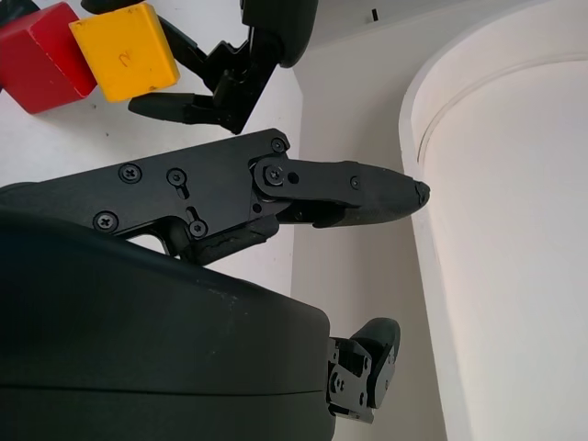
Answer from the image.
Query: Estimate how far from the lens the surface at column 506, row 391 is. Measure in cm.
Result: about 47.2 centimeters
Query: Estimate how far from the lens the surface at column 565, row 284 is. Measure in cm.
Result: about 51.6 centimeters
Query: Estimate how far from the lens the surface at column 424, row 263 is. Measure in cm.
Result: about 48.6 centimeters
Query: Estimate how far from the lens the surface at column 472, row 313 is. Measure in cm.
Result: about 53.8 centimeters
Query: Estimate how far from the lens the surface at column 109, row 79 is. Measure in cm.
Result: about 23.2 centimeters
